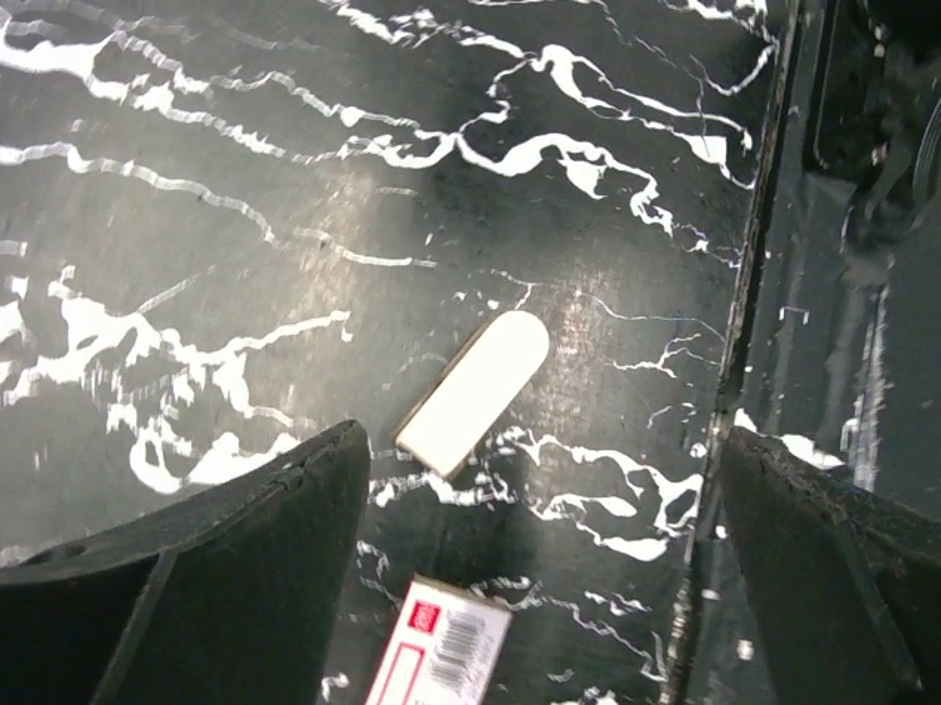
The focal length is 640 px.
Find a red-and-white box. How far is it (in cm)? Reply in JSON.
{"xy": [448, 633], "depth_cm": 22.7}
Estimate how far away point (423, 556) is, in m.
0.243
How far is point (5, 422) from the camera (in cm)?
21.4
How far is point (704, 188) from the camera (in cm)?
28.7
